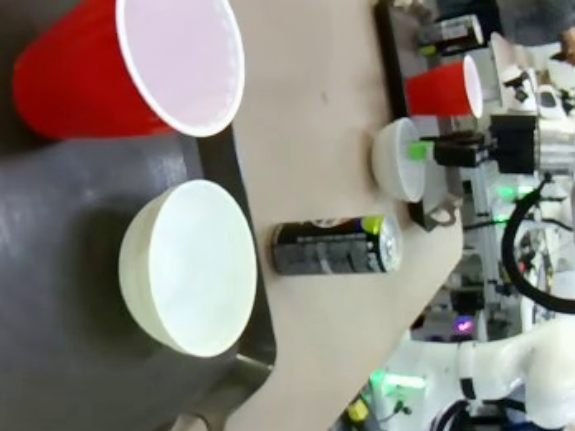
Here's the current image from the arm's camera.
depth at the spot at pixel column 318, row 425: 61 cm.
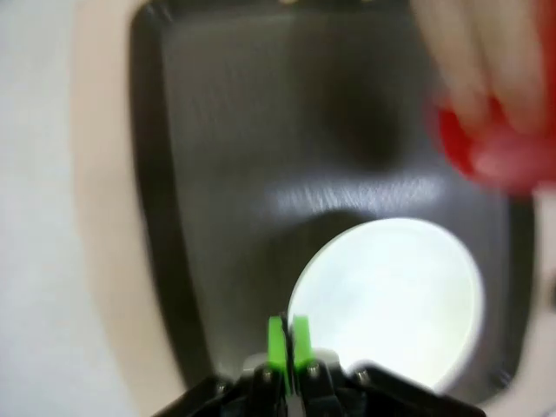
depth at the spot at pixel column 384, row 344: 15 cm.
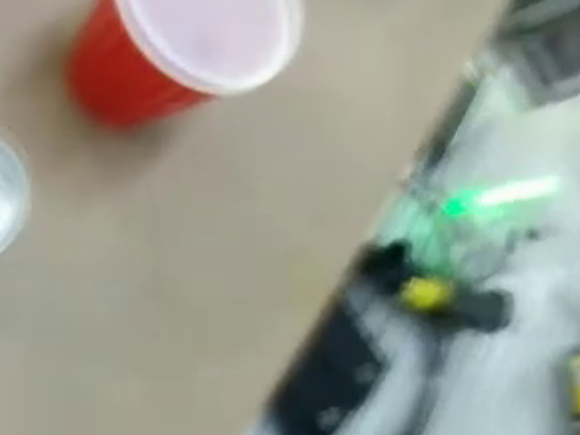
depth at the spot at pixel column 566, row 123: 75 cm.
